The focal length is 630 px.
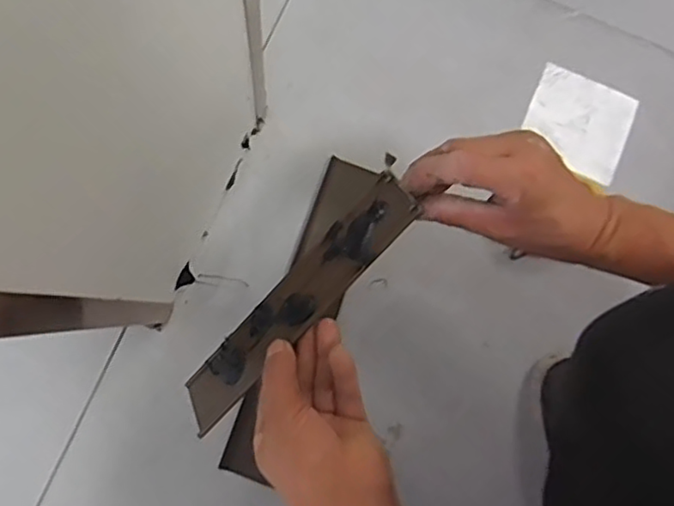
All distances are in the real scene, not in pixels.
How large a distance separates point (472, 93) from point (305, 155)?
0.614ft

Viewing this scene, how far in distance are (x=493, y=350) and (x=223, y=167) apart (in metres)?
0.32

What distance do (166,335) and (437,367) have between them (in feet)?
0.87

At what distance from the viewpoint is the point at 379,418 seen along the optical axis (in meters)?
0.63

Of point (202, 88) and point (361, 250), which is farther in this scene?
point (202, 88)

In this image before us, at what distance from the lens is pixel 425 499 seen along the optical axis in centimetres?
62.9

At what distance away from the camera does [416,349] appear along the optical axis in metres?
0.65

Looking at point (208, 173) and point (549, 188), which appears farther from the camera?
point (208, 173)

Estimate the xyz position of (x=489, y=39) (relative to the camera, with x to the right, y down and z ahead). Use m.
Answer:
(0.161, -0.228, 0.673)

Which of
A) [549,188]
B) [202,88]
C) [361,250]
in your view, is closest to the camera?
[549,188]

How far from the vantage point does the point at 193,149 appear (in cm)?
58.6

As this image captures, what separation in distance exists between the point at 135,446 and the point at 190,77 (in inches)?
13.63

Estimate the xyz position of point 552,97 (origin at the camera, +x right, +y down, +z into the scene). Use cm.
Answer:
(22.5, -16.6, 68.2)

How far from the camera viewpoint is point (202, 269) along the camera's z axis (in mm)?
616

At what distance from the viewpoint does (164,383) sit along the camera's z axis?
61.1cm

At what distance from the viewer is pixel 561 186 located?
40.6cm

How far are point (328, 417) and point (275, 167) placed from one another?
0.28m

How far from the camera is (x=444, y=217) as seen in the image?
43.6 centimetres

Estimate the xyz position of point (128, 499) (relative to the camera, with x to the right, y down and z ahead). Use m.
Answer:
(-0.193, 0.224, 0.594)

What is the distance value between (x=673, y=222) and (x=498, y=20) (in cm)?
33.8

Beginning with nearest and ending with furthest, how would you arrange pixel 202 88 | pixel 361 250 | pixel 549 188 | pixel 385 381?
pixel 549 188 → pixel 361 250 → pixel 202 88 → pixel 385 381

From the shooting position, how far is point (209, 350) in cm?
62.1

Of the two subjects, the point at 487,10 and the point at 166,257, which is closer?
the point at 166,257
